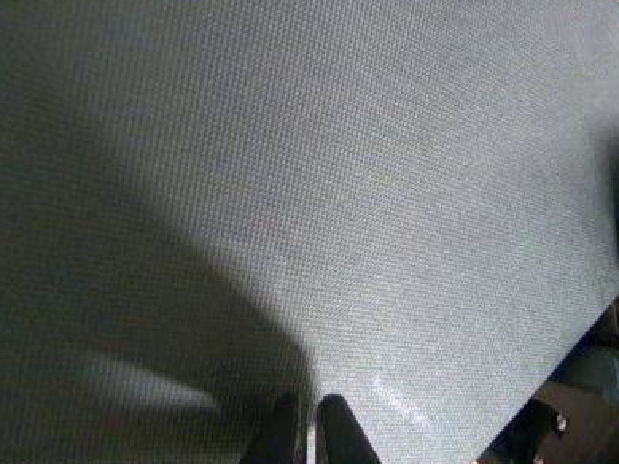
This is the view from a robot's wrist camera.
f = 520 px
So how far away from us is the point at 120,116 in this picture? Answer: ~7.6 centimetres
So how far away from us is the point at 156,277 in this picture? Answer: ~8.0 centimetres
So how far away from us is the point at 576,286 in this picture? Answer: ~13.5 centimetres
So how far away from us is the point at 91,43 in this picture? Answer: ~7.3 centimetres
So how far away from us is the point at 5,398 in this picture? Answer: ~7.0 centimetres
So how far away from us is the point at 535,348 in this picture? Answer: ~13.0 centimetres
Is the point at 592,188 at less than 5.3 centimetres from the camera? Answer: no
